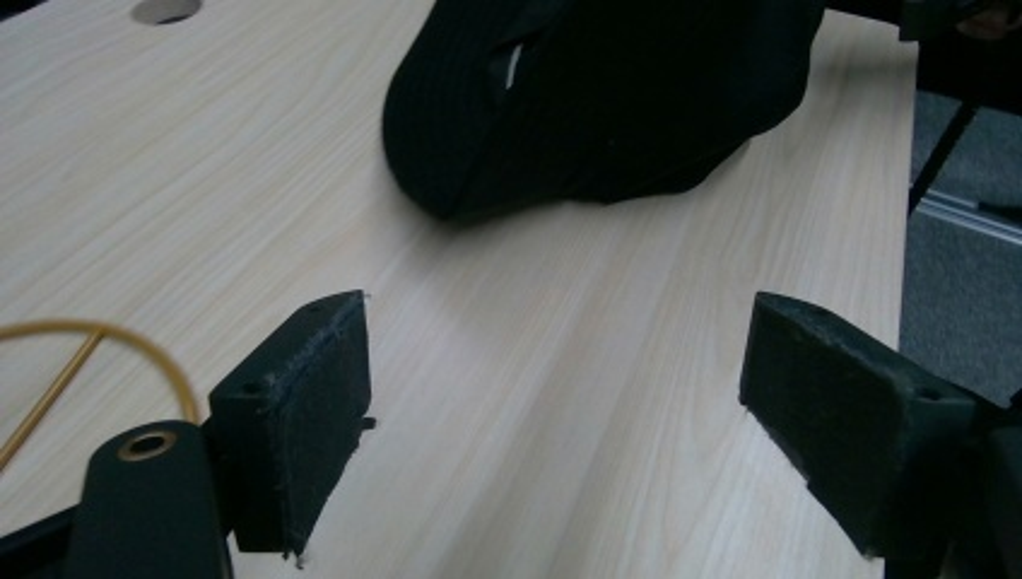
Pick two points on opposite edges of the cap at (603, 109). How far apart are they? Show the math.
Physical span ≈ 22.5 cm
Edge pixels: (384, 109), (794, 109)
Span in the image = 794 - 384 = 410 px
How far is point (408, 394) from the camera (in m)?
0.217
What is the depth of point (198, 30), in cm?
36.8
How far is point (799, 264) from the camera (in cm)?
26.4
